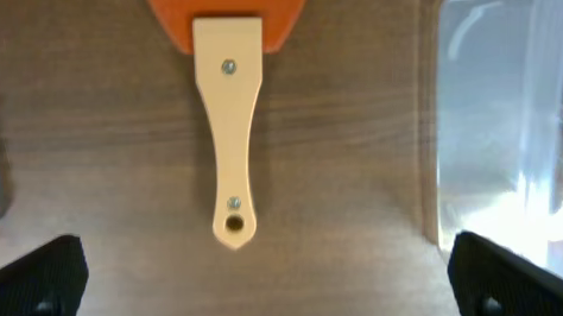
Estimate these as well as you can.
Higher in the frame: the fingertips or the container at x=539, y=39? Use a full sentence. In the frame, the container at x=539, y=39 appears higher than the fingertips.
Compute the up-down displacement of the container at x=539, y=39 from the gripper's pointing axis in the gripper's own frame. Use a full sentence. To bring the jaws onto the container vertically in the wrist view, the gripper should travel 17 millimetres up.
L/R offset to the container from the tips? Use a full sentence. To line the gripper up with the container, it needs to move 153 millimetres right.
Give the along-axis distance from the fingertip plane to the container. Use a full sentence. Moving straight along its axis, the tool tip reaches the level of the container after 143 millimetres.
